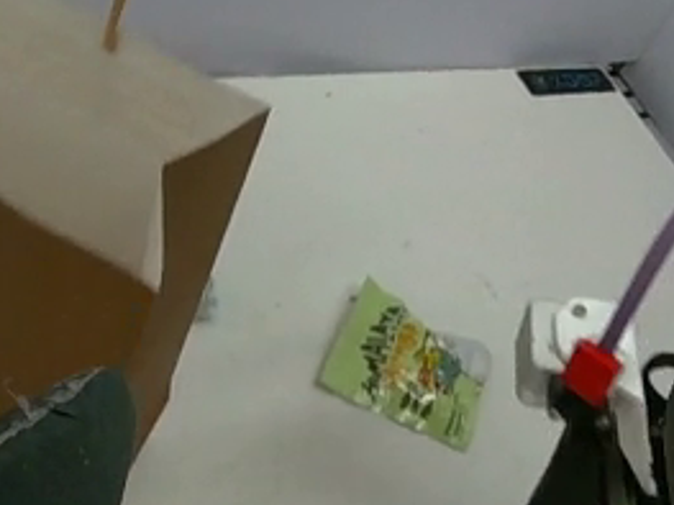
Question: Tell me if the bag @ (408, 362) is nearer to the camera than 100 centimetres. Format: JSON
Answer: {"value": true}

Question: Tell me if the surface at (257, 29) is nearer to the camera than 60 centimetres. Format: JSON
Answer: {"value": false}

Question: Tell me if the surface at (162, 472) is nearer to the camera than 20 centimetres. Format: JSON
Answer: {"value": false}

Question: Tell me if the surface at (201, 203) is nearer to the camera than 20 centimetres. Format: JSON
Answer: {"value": false}

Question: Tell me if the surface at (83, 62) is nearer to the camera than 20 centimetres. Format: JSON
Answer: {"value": false}

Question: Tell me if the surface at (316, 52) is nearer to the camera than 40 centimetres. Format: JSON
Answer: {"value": false}

